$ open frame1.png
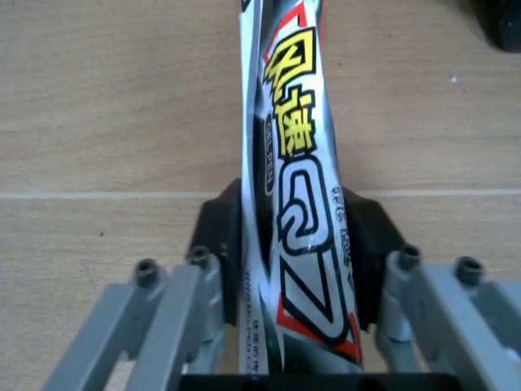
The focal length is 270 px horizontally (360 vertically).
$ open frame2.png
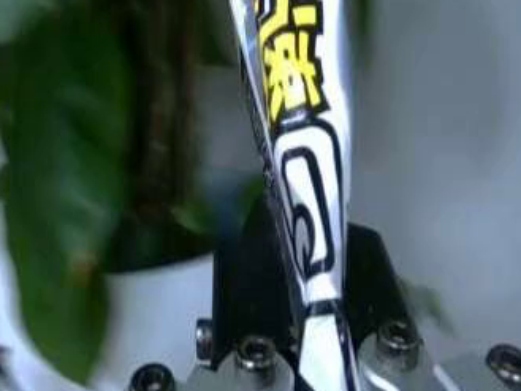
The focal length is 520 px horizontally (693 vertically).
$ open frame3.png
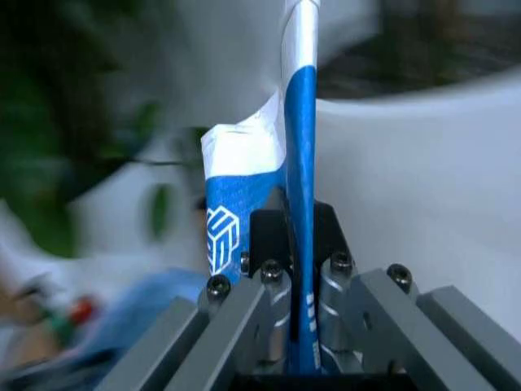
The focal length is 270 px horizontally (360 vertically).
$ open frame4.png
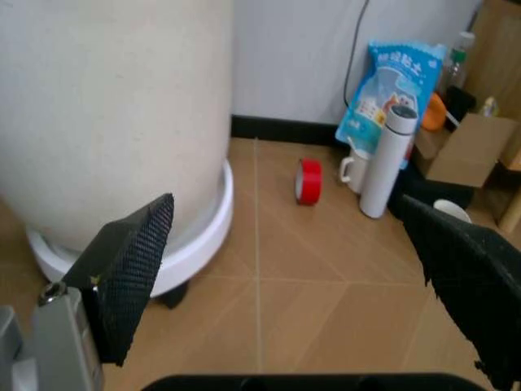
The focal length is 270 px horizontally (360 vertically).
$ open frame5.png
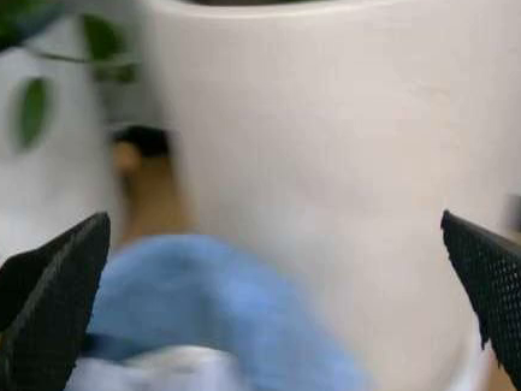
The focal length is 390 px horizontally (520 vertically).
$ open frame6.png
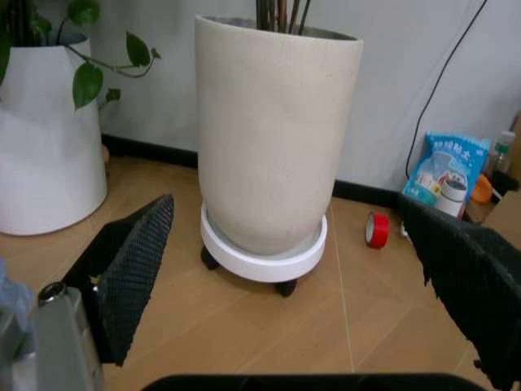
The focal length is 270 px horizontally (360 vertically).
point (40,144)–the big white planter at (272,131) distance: 67 cm
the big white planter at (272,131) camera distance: 54 cm
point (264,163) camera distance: 57 cm
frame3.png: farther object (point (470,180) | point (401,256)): point (401,256)
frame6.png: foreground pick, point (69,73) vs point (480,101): point (69,73)
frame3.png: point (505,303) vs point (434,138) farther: point (505,303)
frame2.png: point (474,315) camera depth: 86 cm
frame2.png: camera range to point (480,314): 85 cm
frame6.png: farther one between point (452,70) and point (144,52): point (452,70)
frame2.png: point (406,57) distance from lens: 87 cm
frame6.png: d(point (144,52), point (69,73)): 23 cm
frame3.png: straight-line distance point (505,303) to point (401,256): 9 cm
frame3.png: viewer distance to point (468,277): 25 cm
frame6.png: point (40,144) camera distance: 73 cm
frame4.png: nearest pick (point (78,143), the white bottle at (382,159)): point (78,143)
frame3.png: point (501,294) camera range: 25 cm
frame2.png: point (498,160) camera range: 79 cm
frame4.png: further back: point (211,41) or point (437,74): point (437,74)
